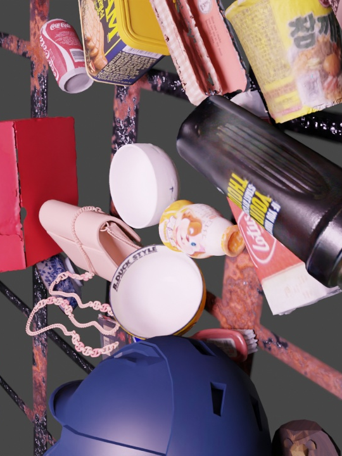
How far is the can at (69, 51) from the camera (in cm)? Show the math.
Edges: (50, 20), (81, 92)
Real span: about 11.1 cm
Apparent span = sqrt((81 - 50)^2 + (92 - 20)^2) = 78 px
Focal length: about 580 px
Distance from the camera = focal length * real span / apparent span = 580 * 11.1 / 78 = 82.5 cm
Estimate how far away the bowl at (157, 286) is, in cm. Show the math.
Edges: (109, 291), (205, 291)
Real span: about 11.9 cm
Apparent span = 205 - 109 = 96 px
Distance from the camera = focal length * real span / apparent span = 580 * 11.9 / 96 = 71.9 cm
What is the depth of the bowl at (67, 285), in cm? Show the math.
Edges: (49, 257), (76, 307)
Real span: about 9.1 cm
Apparent span = sqrt((76 - 49)^2 + (307 - 257)^2) = 57 px
Distance from the camera = focal length * real span / apparent span = 580 * 9.1 / 57 = 92.6 cm
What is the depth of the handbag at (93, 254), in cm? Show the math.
Edges: (109, 215), (77, 351)
Real span: about 18.8 cm
Apparent span = sqrt((109 - 77)^2 + (351 - 215)^2) = 140 px
Distance from the camera = focal length * real span / apparent span = 580 * 18.8 / 140 = 77.9 cm
